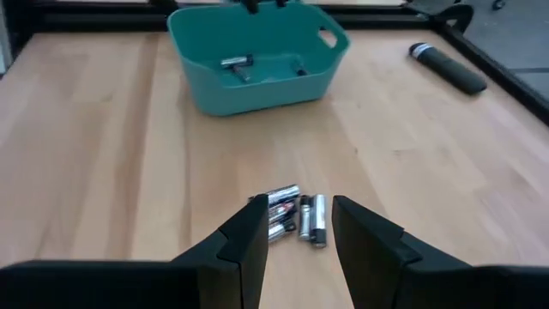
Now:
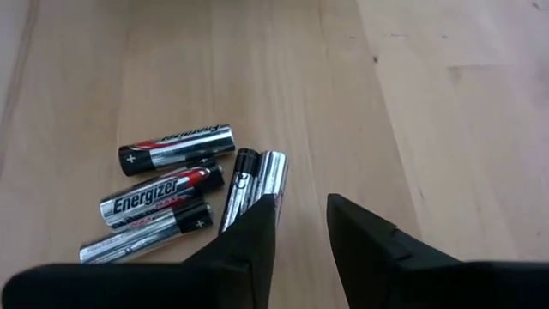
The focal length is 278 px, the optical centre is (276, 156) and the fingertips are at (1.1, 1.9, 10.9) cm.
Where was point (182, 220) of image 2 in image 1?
[285, 226]
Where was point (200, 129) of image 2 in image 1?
[282, 187]
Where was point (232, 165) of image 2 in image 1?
[299, 202]
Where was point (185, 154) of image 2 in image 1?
[278, 198]
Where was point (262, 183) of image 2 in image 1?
[316, 208]
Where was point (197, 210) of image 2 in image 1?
[289, 222]
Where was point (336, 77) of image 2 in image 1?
[338, 161]
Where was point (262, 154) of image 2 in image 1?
[313, 197]
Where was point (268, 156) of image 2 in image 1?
[316, 197]
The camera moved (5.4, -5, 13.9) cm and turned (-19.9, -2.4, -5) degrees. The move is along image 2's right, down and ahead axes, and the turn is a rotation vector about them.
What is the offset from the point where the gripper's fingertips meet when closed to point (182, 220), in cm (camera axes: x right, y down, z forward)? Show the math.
Same point in image 1: (285, 226)
Lens distortion: small
Without the rotation = (285, 226) rotated by (19.9, 2.4, 5) degrees = (295, 129)
Shift in x = 295 − 182 = 113 px
Pixels from centre = 295 − 276 = 19 px
Depth = (focal length × move right − pixels from centre × move ahead) / shift = (278 × 5.4 − 19 × 13.9) / 113 = (1501.2 − 264.1) / 113 = 1237.1 / 113 = 10.9 cm
Right of the camera = (x − centre x) × depth / focal length = (182 − 276) × 10.9 / 278 = -3.7 cm
Down from the camera = (y − centre y) × depth / focal length = (220 − 156) × 10.9 / 278 = 2.5 cm
Offset = (right, down, depth) − fingertips = (-3.7, 2.5, 10.9) − (1.1, 1.9, 10.9) = (-4.8, 0.6, 0.0) cm
Between the fingers? maybe
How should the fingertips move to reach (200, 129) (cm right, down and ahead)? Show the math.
Same point in image 1: (282, 187)
Lens distortion: small
Without the rotation = (282, 187) rotated by (19.9, 2.4, 5) degrees = (296, 90)
Shift in x = 296 − 200 = 96 px
Pixels from centre = 296 − 276 = 20 px
Depth = (focal length × move right − pixels from centre × move ahead) / shift = (278 × 5.4 − 20 × 13.9) / 96 = (1501.2 − 278) / 96 = 1223.2 / 96 = 12.7 cm
Right of the camera = (x − centre x) × depth / focal length = (200 − 276) × 12.7 / 278 = -3.5 cm
Down from the camera = (y − centre y) × depth / focal length = (129 − 156) × 12.7 / 278 = -1.2 cm
Offset = (right, down, depth) − fingertips = (-3.5, -1.2, 12.7) − (1.1, 1.9, 10.9) = (-4.6, -3.1, 1.8) cm
Between the fingers? no
